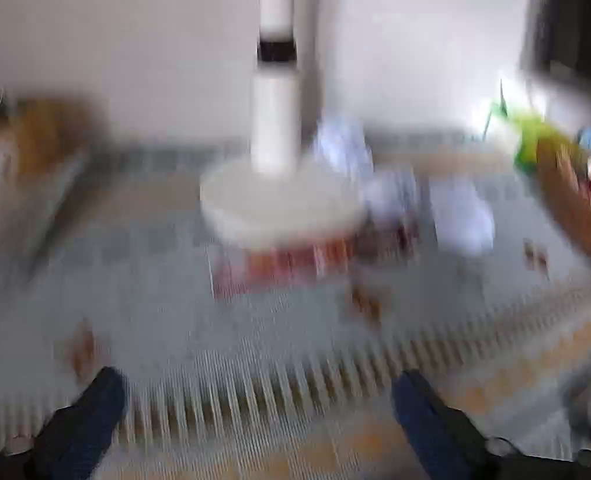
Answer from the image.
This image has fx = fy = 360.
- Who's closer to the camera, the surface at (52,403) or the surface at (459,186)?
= surface at (52,403)
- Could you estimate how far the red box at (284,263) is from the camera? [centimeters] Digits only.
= 27.2
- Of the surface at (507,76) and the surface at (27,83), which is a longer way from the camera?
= surface at (507,76)
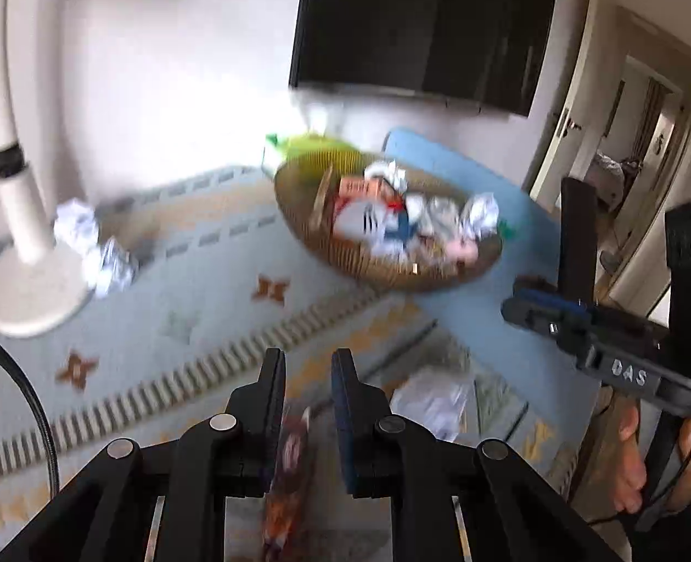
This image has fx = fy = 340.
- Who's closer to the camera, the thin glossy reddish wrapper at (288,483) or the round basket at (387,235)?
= thin glossy reddish wrapper
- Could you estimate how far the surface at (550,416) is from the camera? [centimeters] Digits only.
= 27.7
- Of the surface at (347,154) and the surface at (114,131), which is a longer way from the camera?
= surface at (347,154)
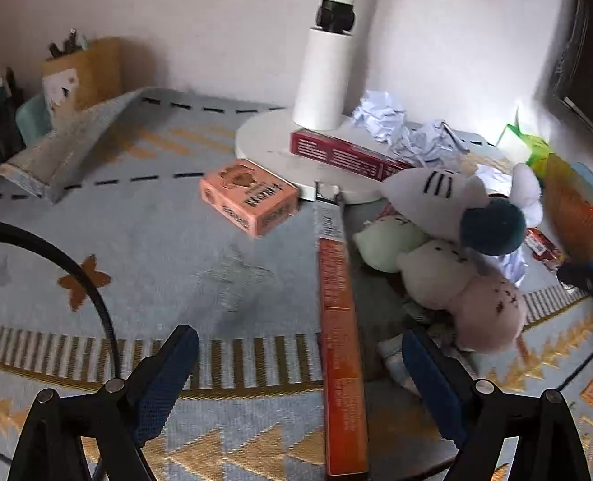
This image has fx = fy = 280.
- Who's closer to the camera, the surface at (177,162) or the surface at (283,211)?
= surface at (283,211)
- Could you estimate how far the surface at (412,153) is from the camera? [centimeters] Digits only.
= 16.3
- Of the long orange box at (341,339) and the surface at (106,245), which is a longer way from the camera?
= surface at (106,245)
